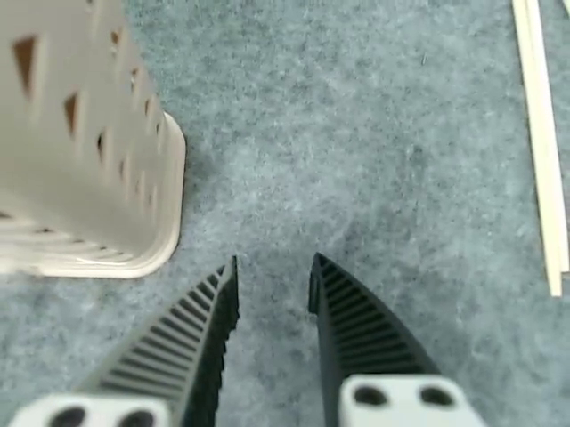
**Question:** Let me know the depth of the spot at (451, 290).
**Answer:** ~0.161 meters

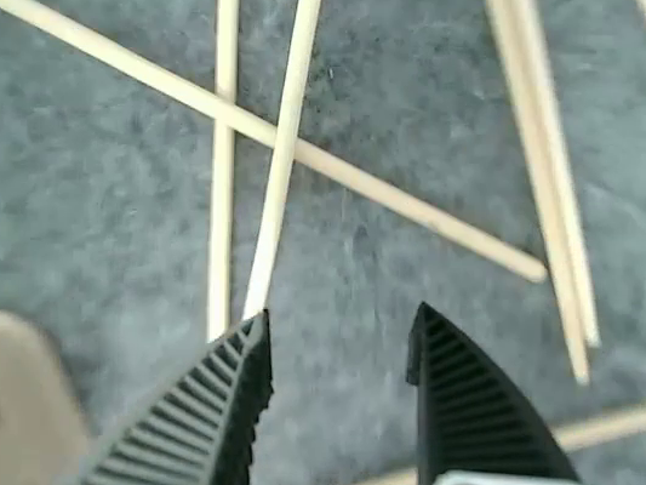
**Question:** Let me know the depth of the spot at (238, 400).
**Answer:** ~0.101 meters

